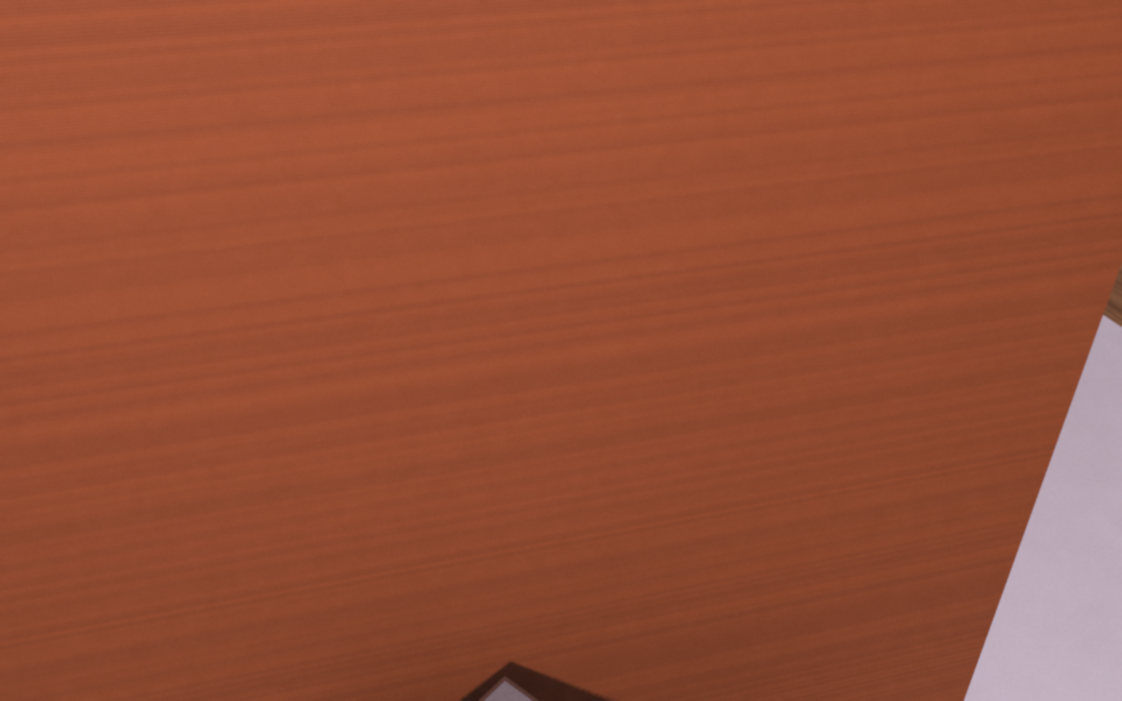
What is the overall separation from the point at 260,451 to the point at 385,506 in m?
0.019

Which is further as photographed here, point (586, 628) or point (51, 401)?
point (586, 628)

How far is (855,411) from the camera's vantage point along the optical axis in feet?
0.488

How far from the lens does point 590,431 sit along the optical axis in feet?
0.452

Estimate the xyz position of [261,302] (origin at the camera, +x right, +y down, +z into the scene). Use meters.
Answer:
(-0.034, -0.005, 0.115)

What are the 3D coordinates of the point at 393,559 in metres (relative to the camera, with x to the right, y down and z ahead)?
(-0.023, 0.029, 0.142)

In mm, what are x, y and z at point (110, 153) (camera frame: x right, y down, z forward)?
(-45, -20, 102)

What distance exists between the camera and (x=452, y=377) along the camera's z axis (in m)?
0.127

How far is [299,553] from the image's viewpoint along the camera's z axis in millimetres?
137

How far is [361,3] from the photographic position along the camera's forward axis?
0.327 feet

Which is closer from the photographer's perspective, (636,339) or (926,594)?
(636,339)

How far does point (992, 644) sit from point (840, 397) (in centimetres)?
10.4

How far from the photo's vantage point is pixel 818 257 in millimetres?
131

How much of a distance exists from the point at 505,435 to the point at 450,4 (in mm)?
56

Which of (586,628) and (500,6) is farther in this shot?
(586,628)

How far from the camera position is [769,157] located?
12.1 cm

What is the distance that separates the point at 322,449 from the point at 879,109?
80 millimetres

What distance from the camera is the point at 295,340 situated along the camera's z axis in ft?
0.389

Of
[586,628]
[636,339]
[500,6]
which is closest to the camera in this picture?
[500,6]

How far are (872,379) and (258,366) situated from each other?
84 mm

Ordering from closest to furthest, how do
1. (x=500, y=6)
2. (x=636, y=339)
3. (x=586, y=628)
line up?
(x=500, y=6)
(x=636, y=339)
(x=586, y=628)

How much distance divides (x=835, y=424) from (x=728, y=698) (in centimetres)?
6.1

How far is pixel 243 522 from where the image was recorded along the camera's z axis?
0.132m
